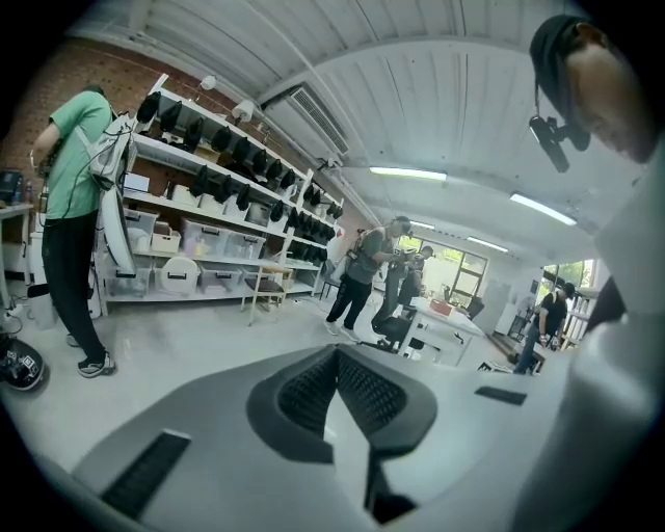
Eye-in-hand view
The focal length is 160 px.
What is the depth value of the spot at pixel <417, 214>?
3.87 metres

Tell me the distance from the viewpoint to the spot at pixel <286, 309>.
2.19 metres

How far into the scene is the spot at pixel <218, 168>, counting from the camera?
1.09 metres

